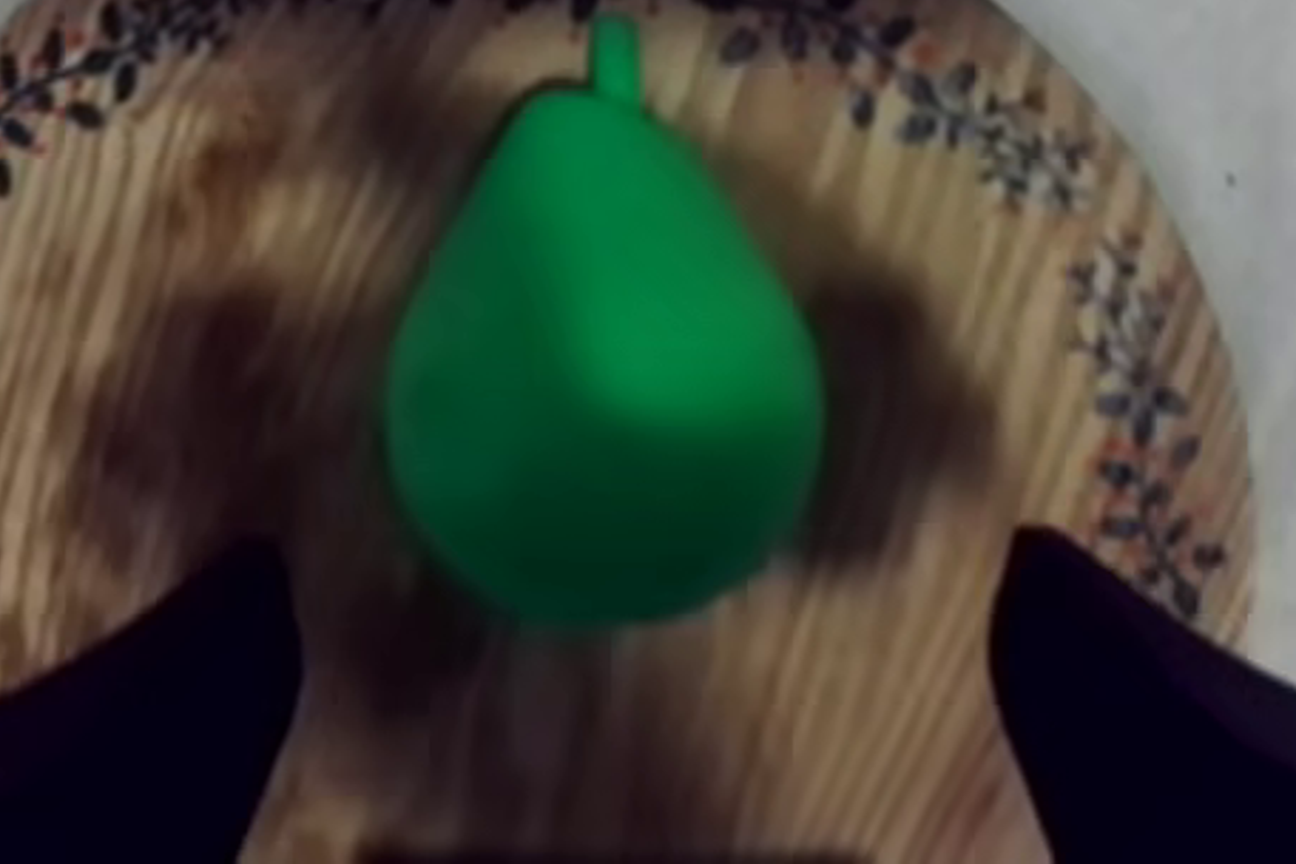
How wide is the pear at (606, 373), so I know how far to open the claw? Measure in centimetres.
I'd say 6 cm.
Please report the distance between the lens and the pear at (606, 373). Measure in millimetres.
Estimated at 138 mm.
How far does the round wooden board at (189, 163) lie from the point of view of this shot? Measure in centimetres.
Roughly 18 cm from the viewpoint.
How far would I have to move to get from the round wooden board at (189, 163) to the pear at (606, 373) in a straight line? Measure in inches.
Around 4 in.
